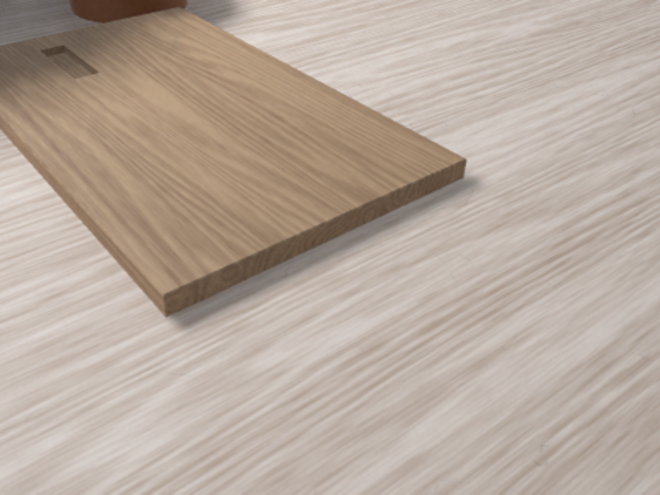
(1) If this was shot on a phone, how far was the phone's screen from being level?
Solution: 52°.
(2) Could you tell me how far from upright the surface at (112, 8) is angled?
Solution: 7°.
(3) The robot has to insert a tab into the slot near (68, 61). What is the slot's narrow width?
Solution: 1.3cm.
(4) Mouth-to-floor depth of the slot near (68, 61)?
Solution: 0.4cm.
